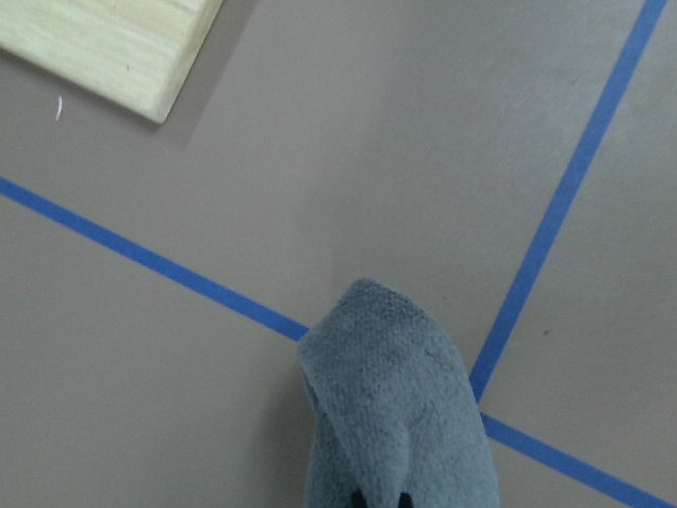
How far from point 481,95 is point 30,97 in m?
0.280

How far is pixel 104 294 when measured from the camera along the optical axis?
29.9 cm

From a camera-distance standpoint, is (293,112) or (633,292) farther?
(293,112)

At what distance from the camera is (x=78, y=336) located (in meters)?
0.300

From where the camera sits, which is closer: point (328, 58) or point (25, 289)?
point (328, 58)

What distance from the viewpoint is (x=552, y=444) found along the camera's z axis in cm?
25.1

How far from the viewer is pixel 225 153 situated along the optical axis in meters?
0.290

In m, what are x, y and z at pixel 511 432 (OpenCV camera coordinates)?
(0.090, 0.093, 0.255)

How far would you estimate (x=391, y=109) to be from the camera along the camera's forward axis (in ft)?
0.903

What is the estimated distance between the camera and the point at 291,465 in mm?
273

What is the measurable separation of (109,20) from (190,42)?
54 mm

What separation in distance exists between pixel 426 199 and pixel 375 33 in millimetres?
100

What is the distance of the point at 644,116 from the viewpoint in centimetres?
25.2

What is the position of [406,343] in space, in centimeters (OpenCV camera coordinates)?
(2.4, 3.2, 17.7)

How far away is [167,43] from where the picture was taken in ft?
0.934

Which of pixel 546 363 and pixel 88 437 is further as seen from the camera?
pixel 88 437

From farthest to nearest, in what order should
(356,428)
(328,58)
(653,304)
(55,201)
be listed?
(55,201)
(328,58)
(653,304)
(356,428)

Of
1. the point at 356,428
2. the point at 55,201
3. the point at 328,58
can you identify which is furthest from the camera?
the point at 55,201

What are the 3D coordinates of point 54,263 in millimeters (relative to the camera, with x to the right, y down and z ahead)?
(-176, 6, 306)

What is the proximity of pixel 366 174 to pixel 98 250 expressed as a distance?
0.558ft

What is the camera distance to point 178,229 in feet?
0.961

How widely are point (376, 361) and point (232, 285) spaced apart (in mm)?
140

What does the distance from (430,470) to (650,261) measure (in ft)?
0.563
